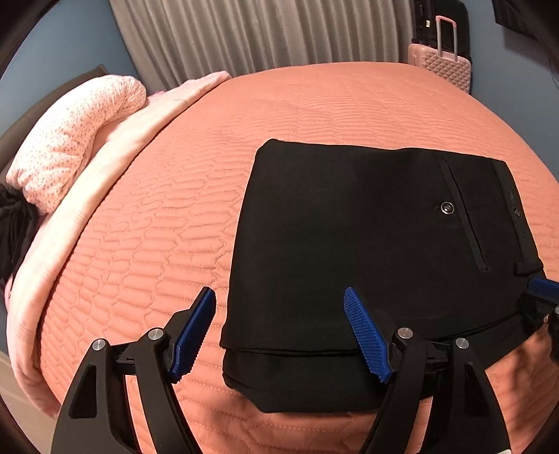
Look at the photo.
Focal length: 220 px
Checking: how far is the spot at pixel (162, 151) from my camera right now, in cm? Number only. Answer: 44.6
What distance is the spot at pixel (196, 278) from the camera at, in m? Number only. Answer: 0.207
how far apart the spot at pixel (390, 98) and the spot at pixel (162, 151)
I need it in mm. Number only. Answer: 583
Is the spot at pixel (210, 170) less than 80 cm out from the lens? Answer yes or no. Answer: Yes.
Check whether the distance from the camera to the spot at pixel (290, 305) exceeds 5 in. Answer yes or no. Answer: Yes.
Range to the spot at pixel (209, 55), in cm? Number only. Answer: 116.1
